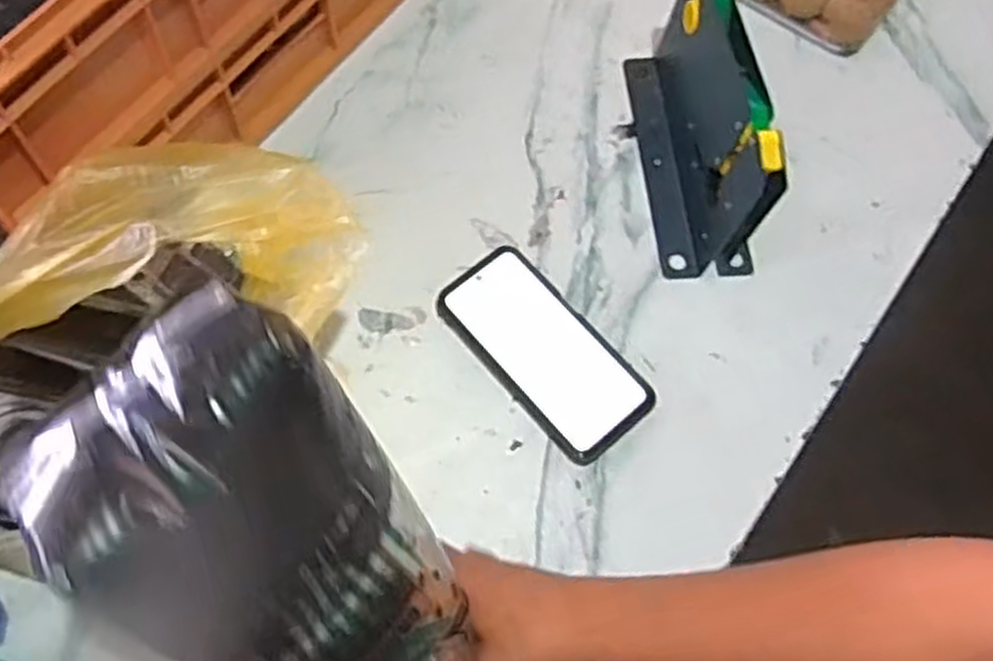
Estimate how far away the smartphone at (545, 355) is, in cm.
64.0
